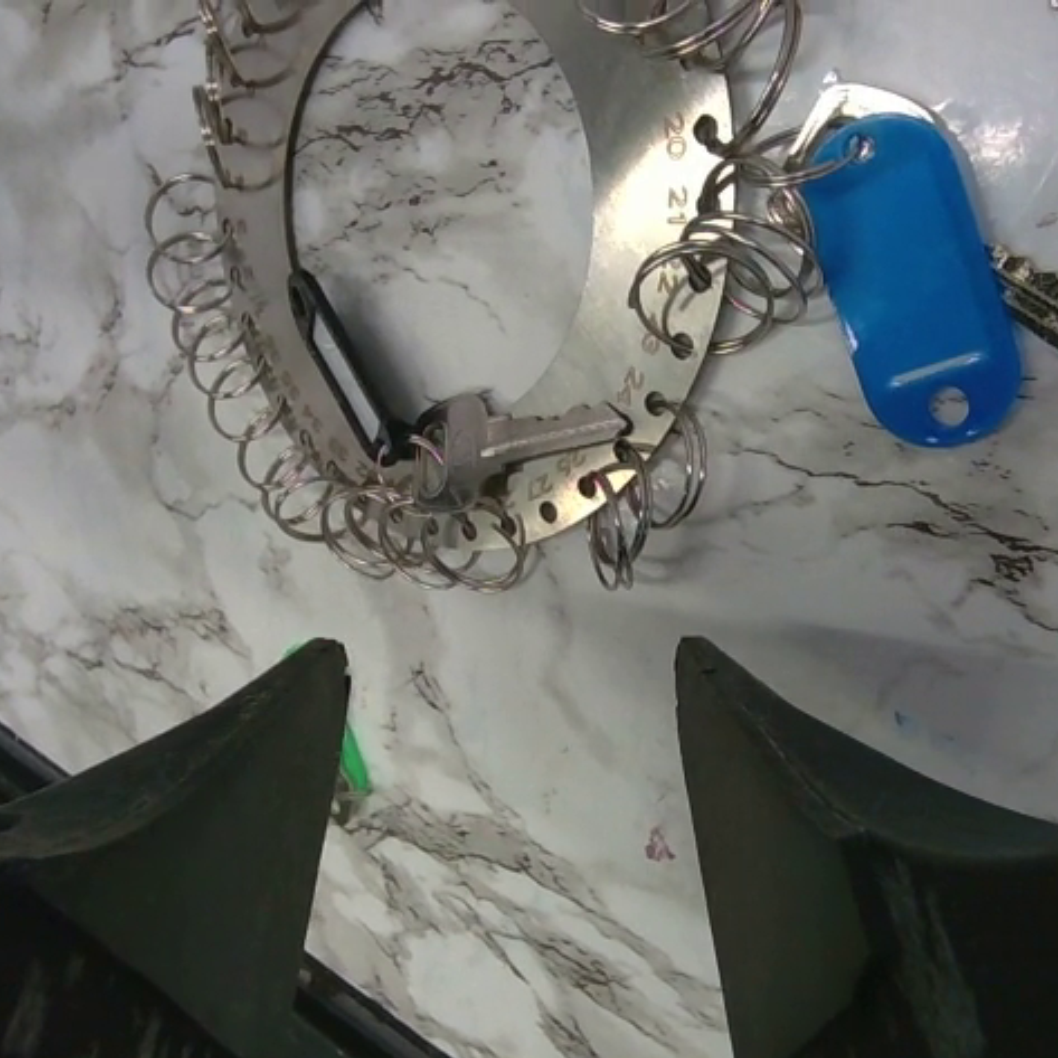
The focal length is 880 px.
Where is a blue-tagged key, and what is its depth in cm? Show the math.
Location: (902, 251)
Endpoints: (859, 118), (964, 442)
Apparent size = sqrt((964 - 859)**2 + (442 - 118)**2) = 341 px
Real size ~ 4.9 cm
Distance = focal length * real size / apparent size = 880 * 4.9 / 341 = 12.6 cm
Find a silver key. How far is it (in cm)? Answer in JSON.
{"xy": [484, 446], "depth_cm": 18.1}
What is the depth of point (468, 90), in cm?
16.7
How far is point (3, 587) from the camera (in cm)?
37.4
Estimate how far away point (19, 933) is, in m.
0.056
